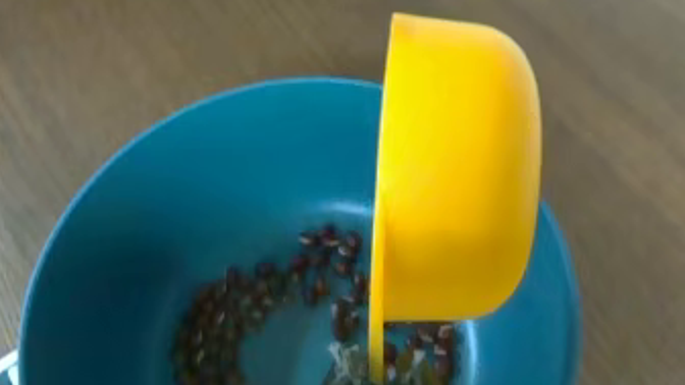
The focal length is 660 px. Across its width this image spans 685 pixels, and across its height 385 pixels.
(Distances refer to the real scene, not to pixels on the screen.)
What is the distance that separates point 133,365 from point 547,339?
0.145 m

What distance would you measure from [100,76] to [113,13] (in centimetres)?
5.2

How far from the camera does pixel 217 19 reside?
1.346 feet

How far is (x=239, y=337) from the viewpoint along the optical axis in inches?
10.41

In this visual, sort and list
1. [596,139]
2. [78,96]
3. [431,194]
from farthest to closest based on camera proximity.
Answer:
[78,96]
[596,139]
[431,194]

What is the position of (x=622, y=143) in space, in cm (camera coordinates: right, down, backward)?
(15.5, -2.7, -35.5)

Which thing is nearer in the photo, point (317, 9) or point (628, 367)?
point (628, 367)

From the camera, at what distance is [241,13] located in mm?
413

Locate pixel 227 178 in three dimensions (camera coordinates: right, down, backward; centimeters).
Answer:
(-4.5, -0.6, -26.8)

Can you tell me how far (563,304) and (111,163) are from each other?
15.7 cm

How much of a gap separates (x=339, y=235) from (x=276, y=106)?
0.064m

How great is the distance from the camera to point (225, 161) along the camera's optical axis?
0.263 m

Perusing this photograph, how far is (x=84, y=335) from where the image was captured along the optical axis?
228mm

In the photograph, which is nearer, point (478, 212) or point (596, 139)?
point (478, 212)

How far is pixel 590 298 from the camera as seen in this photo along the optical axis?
1.017 feet

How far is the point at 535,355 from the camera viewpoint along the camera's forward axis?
0.710 feet

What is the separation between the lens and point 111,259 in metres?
0.240

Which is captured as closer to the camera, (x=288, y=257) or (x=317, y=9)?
(x=288, y=257)

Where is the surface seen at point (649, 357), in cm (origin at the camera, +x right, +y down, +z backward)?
(13.9, 7.4, -29.5)

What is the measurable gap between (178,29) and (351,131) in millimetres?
192

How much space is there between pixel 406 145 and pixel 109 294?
0.172 meters

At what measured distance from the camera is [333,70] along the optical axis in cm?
38.7

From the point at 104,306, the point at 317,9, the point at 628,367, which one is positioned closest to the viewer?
the point at 104,306
